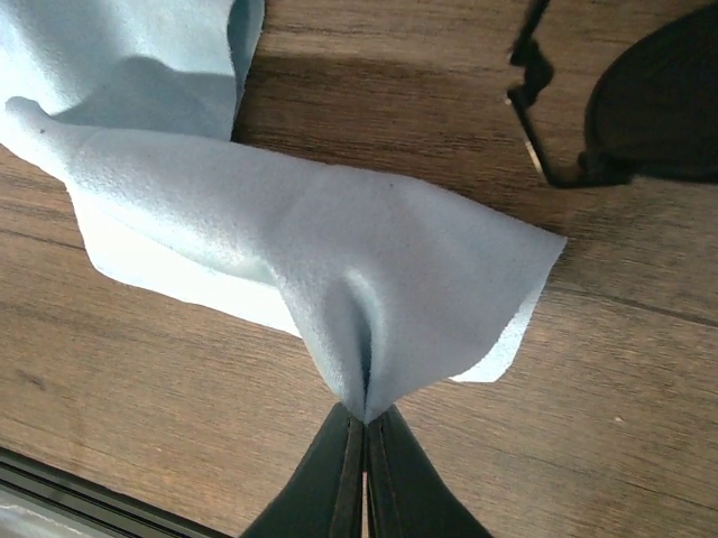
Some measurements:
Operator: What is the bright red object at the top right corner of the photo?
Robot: The object there is black, not red.
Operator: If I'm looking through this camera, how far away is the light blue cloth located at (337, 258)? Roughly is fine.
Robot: 87 millimeters
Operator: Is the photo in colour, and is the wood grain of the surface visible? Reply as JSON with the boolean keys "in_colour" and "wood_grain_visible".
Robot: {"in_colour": true, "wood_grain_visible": true}
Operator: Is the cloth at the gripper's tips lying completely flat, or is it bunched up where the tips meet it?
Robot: Bunched up at the tips
